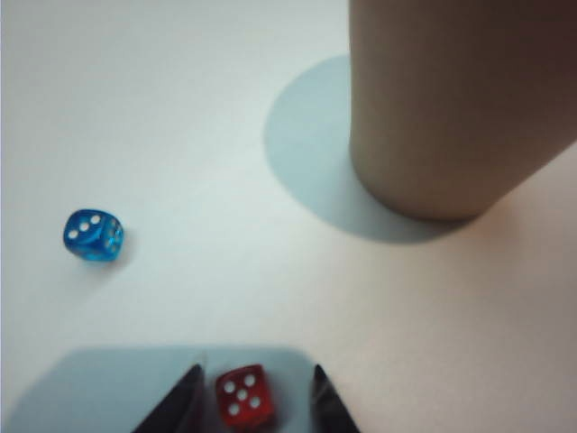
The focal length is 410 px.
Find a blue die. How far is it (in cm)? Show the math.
Location: (93, 232)
Opposite edges: (93, 209), (93, 260)
Apparent span = 260 - 209 = 51 px
True span ≈ 1.4 cm
Depth = focal length * true span / apparent span = 410 * 1.4 / 51 = 11.3 cm
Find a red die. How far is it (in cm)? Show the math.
Location: (243, 394)
Opposite edges: (218, 405), (270, 392)
Apparent span = sqrt((270 - 218)^2 + (405 - 392)^2) = 54 px
True span ≈ 1.2 cm
Depth = focal length * true span / apparent span = 410 * 1.2 / 54 = 9.1 cm
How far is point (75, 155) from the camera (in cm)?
13.7
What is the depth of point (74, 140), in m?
0.140
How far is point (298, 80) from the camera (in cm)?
15.0
